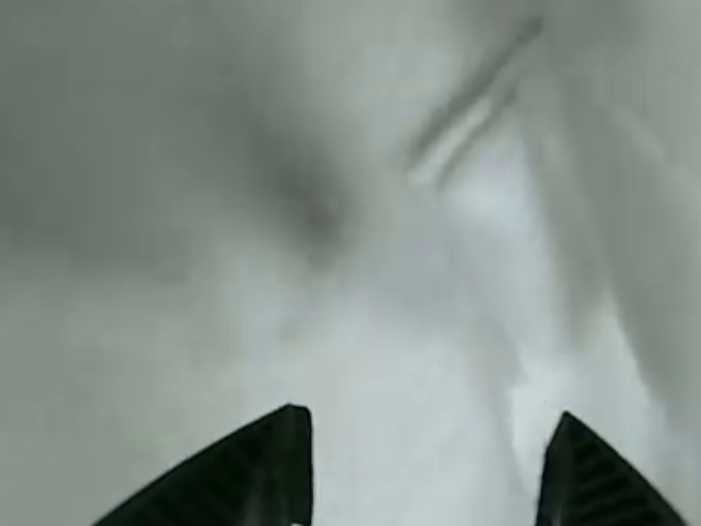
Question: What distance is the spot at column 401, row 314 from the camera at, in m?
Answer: 0.140 m

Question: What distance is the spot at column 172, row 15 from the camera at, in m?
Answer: 0.123 m

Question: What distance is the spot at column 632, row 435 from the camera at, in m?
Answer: 0.147 m

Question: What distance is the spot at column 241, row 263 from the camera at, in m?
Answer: 0.138 m

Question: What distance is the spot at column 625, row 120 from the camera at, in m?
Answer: 0.123 m

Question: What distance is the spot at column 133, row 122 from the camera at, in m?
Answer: 0.130 m

